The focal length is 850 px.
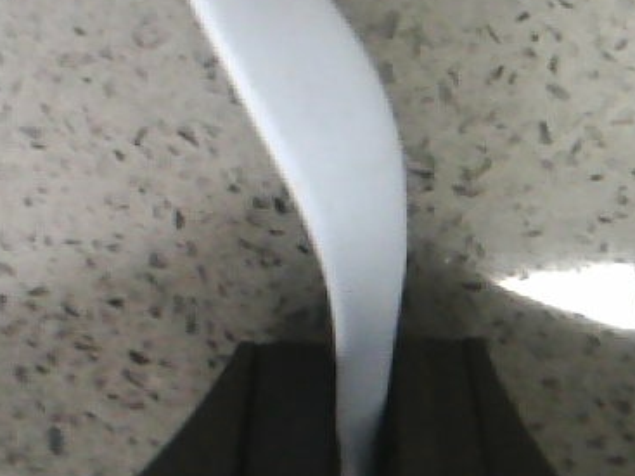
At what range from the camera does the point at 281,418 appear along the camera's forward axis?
3.88 inches

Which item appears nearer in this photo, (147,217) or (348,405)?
(348,405)

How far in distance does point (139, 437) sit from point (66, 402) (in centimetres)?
1.2

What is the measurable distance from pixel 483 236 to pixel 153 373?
0.179 ft

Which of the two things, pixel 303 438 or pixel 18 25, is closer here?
pixel 303 438

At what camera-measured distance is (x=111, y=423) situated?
0.136m

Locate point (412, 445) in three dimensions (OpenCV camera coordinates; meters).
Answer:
(0.010, 0.022, 0.093)

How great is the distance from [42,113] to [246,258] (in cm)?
3.7

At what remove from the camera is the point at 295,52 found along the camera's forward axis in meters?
0.100

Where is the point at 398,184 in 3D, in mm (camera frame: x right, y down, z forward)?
(10, -7, 108)

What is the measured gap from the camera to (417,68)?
0.412ft

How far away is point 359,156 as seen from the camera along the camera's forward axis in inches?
4.08

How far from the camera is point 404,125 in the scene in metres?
0.127

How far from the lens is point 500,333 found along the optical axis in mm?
131

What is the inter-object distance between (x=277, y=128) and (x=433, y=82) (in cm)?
3.8

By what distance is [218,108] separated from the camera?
128mm

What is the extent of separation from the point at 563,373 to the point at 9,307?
0.278 feet

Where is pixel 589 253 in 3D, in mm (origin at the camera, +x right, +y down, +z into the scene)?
(41, 2, 129)

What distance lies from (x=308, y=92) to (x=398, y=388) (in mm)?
37

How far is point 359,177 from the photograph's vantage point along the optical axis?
10.3cm

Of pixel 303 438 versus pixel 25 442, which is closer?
pixel 303 438
